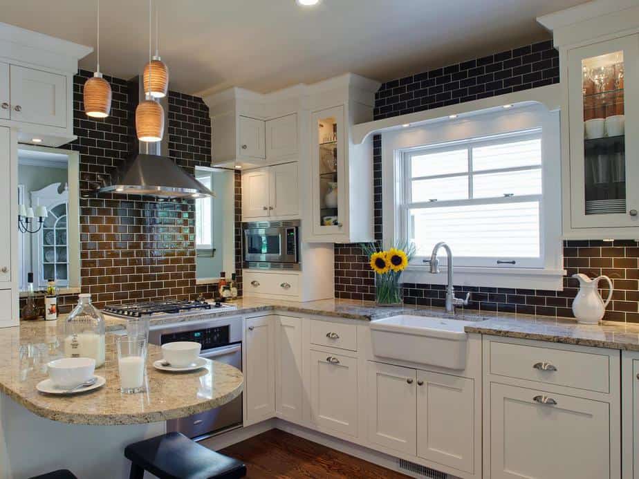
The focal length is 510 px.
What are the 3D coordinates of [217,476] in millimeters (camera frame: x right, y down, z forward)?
(-349, 811, 1727)

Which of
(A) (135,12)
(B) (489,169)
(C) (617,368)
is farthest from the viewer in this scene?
(B) (489,169)

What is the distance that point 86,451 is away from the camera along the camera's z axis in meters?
1.90

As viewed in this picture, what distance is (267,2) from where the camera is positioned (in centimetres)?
259

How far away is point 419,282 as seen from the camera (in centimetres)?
363

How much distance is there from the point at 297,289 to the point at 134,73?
6.47 ft

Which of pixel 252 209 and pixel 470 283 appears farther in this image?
pixel 252 209

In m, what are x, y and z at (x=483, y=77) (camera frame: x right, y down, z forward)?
(1.10, -1.09, 3.39)

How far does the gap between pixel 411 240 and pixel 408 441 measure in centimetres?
142

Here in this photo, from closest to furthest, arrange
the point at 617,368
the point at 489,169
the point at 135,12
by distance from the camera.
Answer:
the point at 617,368
the point at 135,12
the point at 489,169

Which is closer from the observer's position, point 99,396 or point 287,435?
point 99,396

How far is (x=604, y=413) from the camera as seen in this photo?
2287 mm

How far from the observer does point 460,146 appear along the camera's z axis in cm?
348

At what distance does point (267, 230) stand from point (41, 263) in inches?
84.1

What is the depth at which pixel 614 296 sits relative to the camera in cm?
285

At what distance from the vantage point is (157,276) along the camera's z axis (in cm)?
388

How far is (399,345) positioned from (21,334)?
2.04m

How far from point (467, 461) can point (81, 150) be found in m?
3.12

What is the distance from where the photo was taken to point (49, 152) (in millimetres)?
3346

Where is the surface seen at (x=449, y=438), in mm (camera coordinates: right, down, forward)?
(715, 1093, 2771)

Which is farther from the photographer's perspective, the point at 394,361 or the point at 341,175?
the point at 341,175

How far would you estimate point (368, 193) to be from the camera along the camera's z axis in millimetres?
3840

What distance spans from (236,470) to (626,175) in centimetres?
225
